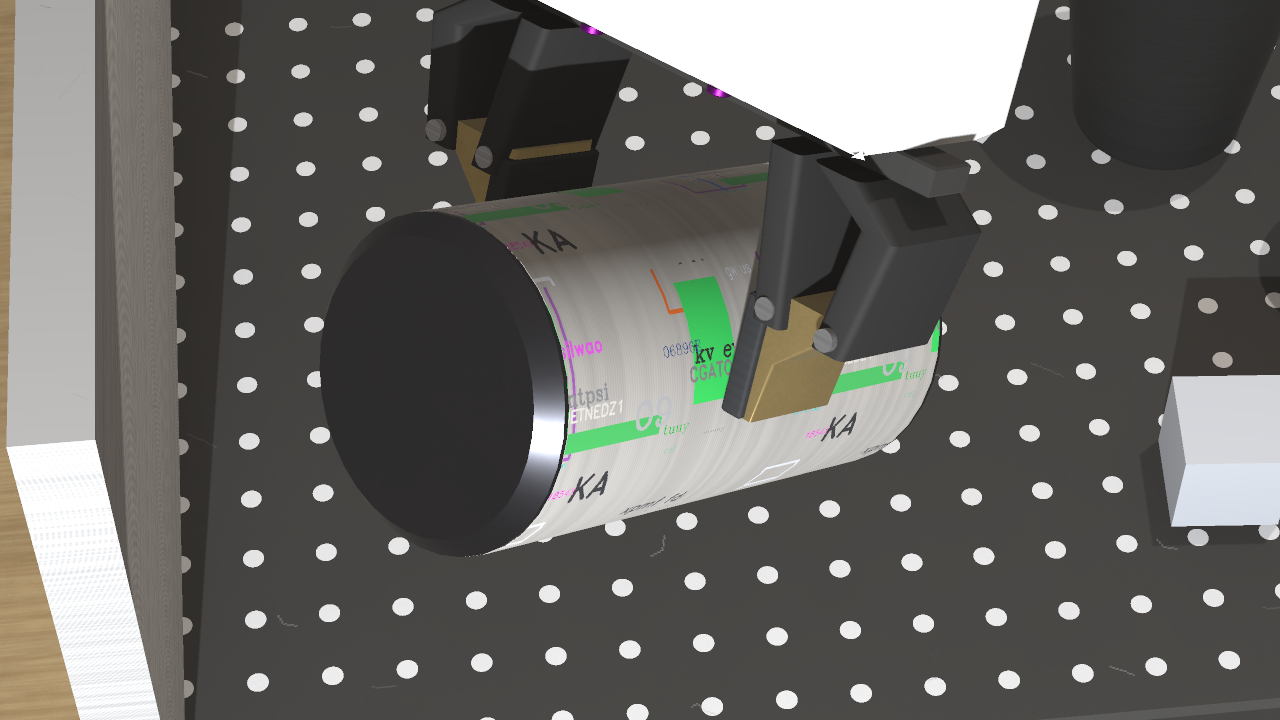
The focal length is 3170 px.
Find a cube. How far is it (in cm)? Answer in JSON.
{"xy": [1222, 450], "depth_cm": 90.4}
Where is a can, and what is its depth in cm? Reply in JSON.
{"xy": [573, 364], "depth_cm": 57.8}
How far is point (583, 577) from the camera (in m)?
0.92
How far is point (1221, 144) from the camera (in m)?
1.01
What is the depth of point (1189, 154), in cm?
100.2
